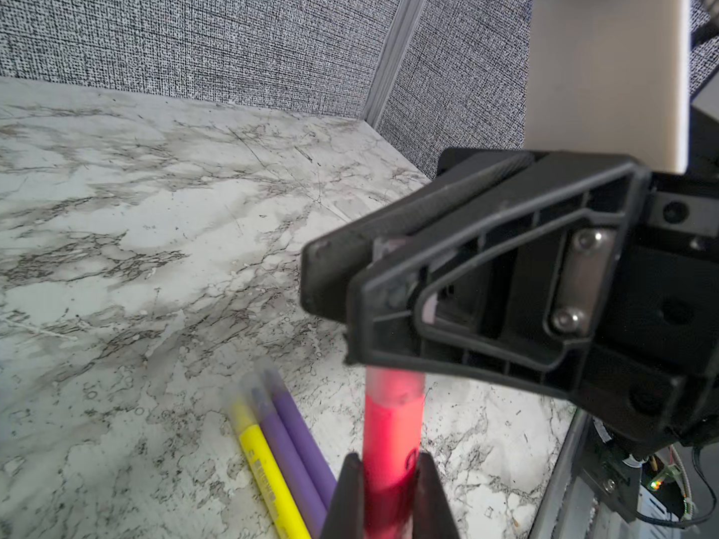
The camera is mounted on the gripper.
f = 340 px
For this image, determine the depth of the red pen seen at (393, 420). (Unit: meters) It's 0.08 meters away.
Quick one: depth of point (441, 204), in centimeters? It's roughly 8 centimeters from the lens.
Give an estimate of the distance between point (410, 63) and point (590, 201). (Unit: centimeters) approx 86 centimeters
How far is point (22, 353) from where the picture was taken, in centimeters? The camera is 24 centimeters from point (22, 353).
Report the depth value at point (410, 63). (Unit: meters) About 0.81 meters.
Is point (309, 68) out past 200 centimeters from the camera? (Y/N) N
